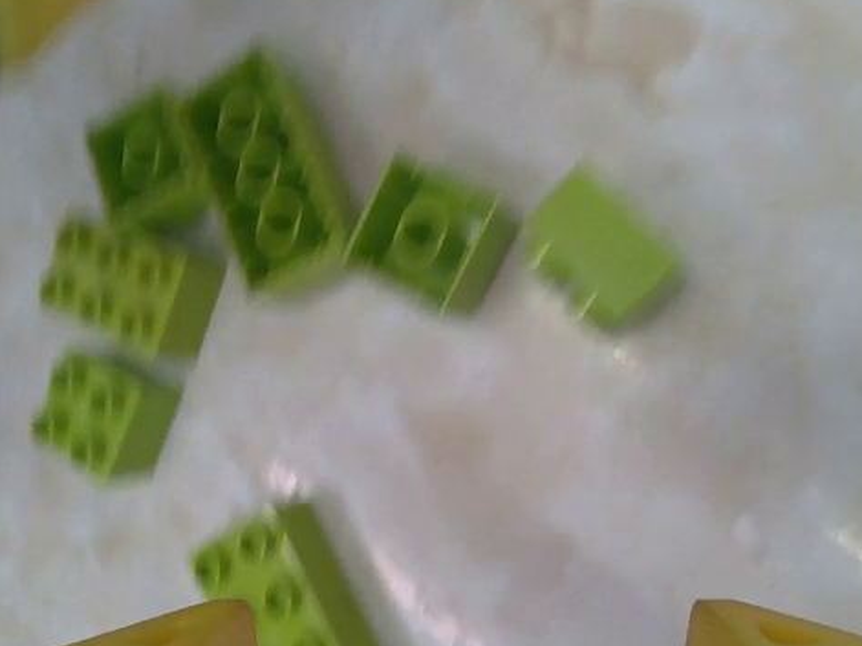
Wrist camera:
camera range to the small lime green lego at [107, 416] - 20.9cm
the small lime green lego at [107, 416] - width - 3.6cm
